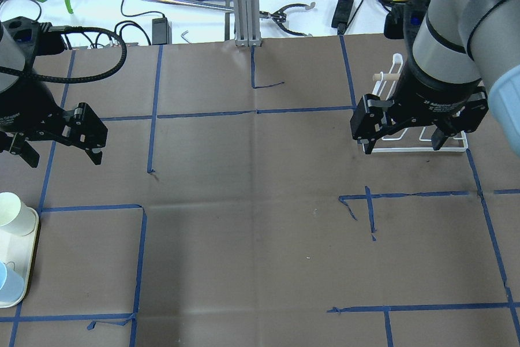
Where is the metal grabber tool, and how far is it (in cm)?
(279, 16), 120.4 cm
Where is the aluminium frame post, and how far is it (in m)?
(247, 33), 1.033 m
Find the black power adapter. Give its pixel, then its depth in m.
(161, 28), 1.216 m
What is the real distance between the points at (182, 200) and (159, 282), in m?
0.19
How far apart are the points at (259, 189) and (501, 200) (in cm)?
51.5
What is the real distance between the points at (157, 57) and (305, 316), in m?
0.77
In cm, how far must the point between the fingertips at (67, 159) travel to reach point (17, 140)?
8.0
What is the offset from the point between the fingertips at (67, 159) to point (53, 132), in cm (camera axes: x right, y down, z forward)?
2.0, -2.3, -8.2
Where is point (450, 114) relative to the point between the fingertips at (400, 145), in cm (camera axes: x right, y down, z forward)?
0.7, -1.4, -12.3
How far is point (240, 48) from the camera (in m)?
1.06
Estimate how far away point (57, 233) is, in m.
0.88
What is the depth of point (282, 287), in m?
0.80
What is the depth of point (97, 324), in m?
0.80
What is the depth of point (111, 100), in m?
1.03
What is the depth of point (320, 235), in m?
0.84
